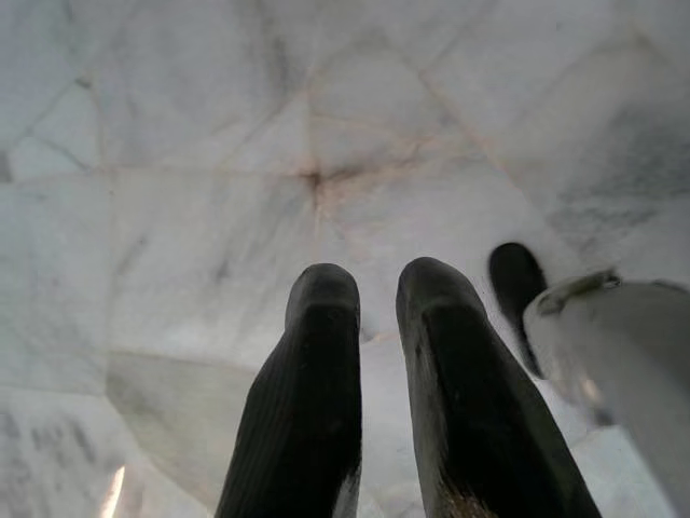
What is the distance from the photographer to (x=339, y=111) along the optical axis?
0.675 meters

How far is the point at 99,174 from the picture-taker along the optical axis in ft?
2.645

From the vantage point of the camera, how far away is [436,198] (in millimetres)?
649

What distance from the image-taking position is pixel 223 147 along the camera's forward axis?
2.362 ft

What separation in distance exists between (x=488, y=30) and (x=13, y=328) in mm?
1005

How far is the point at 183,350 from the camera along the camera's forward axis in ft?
2.466

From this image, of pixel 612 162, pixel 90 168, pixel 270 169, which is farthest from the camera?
pixel 90 168

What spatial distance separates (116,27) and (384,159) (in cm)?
59.2

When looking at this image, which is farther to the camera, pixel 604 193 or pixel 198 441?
pixel 198 441

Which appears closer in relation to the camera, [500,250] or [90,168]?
[500,250]

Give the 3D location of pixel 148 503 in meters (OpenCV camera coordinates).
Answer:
(-0.362, 0.446, 0.781)

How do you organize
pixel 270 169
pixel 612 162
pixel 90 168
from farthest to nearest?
pixel 90 168, pixel 270 169, pixel 612 162

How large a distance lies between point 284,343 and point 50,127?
0.990m

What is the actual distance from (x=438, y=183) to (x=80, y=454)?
81.7 cm

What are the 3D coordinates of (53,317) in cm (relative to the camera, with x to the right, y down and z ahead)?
(-56.3, 11.5, 82.5)

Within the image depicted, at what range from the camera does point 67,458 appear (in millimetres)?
816

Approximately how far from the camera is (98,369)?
2.624ft

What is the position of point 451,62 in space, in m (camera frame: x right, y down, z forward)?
(0.155, -0.292, 0.643)

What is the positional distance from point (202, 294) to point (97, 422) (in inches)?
13.16

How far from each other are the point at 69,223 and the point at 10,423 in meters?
0.409

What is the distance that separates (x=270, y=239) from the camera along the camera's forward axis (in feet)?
2.302

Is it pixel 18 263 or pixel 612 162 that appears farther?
pixel 18 263

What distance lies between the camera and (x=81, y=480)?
2.660ft
